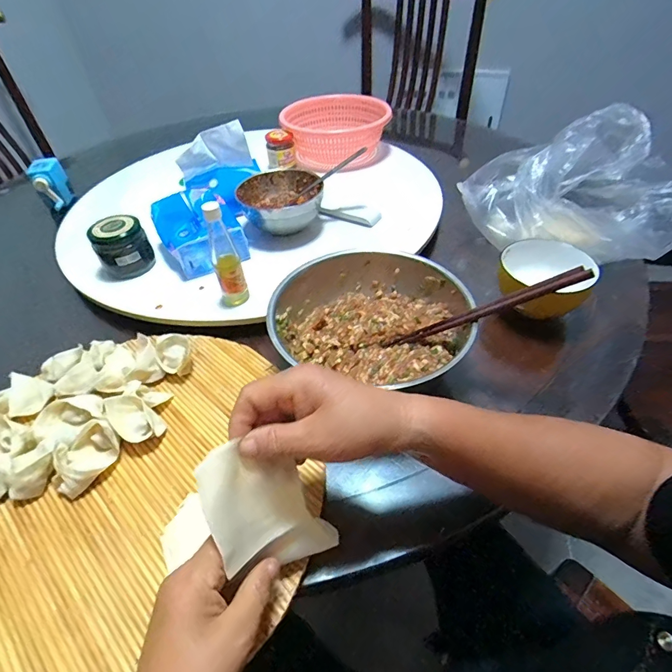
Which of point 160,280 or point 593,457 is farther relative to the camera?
point 160,280

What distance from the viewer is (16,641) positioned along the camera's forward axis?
312 millimetres

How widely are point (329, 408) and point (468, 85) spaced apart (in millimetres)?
1450

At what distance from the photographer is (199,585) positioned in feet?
0.846

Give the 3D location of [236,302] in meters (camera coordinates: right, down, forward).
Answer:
(-0.137, -0.046, 0.560)

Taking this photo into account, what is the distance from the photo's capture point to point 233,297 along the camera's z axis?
0.548 metres

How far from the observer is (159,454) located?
1.352ft

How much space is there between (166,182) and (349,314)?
0.456 metres

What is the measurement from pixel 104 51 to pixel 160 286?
1837 millimetres

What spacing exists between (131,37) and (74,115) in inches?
19.23

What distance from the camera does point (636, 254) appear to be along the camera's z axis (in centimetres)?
57.4

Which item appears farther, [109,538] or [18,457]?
[18,457]

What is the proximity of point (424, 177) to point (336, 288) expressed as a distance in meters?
0.406

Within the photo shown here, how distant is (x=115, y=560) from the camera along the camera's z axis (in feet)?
1.139

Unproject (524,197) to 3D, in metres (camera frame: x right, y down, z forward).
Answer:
(0.268, -0.198, 0.584)

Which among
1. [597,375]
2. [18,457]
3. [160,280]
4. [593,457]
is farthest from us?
[160,280]

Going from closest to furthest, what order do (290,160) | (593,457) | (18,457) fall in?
(593,457), (18,457), (290,160)

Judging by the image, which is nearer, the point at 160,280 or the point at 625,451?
the point at 625,451

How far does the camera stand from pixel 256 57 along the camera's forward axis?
1.737m

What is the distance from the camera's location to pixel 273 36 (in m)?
1.650

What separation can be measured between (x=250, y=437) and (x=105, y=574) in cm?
19.4

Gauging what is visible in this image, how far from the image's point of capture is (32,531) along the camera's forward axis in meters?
0.366

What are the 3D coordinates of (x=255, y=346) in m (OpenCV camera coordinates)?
(-0.105, 0.013, 0.537)
